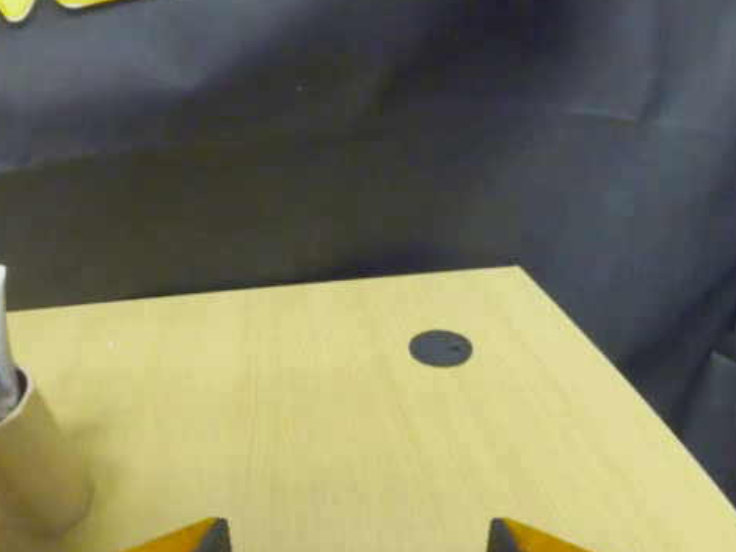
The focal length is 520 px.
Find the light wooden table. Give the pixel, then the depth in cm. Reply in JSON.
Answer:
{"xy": [327, 430], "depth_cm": 34.2}

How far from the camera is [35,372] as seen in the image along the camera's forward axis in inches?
16.09

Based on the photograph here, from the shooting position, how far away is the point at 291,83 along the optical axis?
451 millimetres

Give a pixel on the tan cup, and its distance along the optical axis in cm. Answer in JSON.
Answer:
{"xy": [25, 472], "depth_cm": 22.0}

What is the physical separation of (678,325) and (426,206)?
0.429 meters

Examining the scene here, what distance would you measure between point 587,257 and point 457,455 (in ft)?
1.214

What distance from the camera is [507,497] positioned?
0.911 feet

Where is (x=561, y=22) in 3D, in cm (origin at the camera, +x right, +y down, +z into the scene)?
(19.4, -30.1, 44.5)

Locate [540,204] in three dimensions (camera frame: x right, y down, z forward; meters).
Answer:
(0.188, -0.093, 0.542)

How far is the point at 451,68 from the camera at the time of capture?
0.461 m

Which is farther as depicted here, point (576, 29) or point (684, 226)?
point (684, 226)

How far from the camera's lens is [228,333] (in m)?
0.466

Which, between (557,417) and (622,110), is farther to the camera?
(622,110)

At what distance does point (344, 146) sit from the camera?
0.488m

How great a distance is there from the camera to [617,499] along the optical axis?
0.268m

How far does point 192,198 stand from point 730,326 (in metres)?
0.742

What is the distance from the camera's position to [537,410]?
0.355 m

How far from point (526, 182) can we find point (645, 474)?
1.165 feet

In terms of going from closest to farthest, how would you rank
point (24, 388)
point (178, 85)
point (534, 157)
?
point (24, 388) → point (178, 85) → point (534, 157)
